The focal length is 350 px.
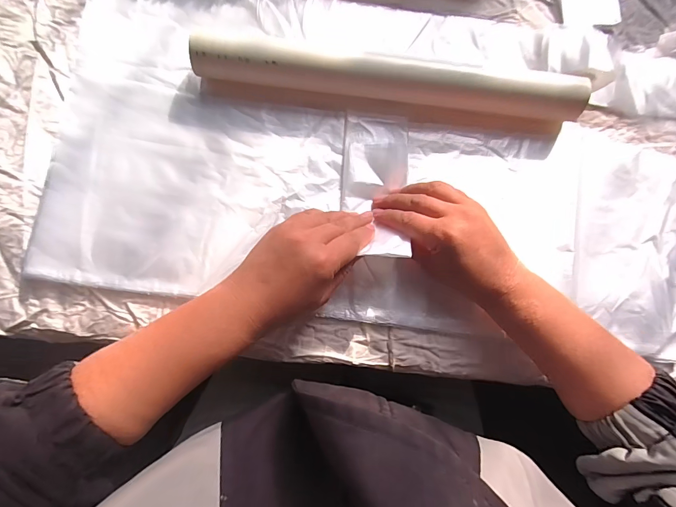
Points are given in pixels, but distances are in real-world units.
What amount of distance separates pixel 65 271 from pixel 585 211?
0.483 metres

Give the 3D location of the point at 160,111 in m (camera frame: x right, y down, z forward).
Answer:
(-0.166, -0.133, 0.332)

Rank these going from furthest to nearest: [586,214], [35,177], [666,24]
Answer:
[666,24]
[586,214]
[35,177]

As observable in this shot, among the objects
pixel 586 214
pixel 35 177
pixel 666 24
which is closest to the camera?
pixel 35 177

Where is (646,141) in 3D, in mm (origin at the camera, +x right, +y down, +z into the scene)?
(322, -117, 368)

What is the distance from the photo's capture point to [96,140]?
1.051 ft

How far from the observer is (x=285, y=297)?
9.99 inches

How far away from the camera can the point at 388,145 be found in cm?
33.4

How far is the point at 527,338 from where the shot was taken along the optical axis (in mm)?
281

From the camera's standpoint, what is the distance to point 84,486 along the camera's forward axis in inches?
8.19

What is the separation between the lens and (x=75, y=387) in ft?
0.709

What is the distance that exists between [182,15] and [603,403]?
0.492 metres

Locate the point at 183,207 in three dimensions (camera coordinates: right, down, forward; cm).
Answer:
(-14.1, -4.2, 32.3)

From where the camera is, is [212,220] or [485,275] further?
[212,220]

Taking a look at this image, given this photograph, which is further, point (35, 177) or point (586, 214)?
point (586, 214)

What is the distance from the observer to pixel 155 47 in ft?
1.104

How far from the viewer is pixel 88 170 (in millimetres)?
316

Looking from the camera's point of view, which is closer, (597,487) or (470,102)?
(597,487)

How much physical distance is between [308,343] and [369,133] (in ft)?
0.681

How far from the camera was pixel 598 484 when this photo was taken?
0.832ft

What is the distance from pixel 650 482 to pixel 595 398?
2.10 inches

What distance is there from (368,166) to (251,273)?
153 mm

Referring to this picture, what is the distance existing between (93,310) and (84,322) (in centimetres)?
1.3
